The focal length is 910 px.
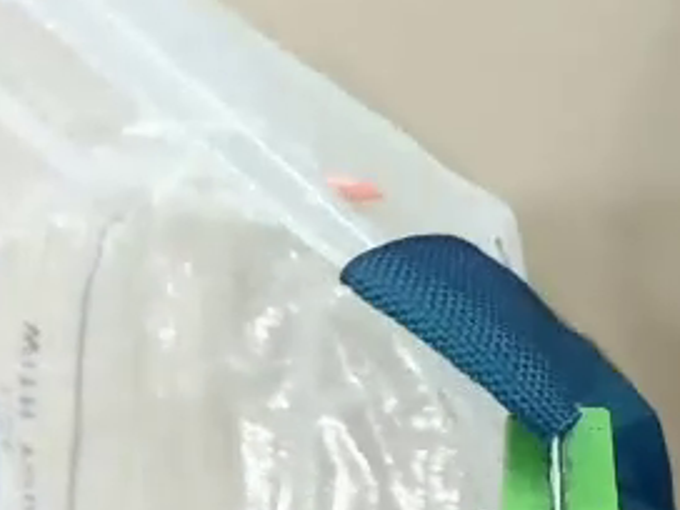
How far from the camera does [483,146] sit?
39.2 centimetres

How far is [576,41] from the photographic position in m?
0.378

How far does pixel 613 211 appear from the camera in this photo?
36.2 cm

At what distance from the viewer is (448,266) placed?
140mm

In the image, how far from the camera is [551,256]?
0.372 metres

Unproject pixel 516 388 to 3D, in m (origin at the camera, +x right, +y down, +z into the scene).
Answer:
(0.026, 0.020, 0.131)

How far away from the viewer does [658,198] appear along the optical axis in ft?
1.162

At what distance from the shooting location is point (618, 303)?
35.7cm

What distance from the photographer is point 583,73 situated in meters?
0.374

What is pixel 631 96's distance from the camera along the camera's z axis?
364 millimetres
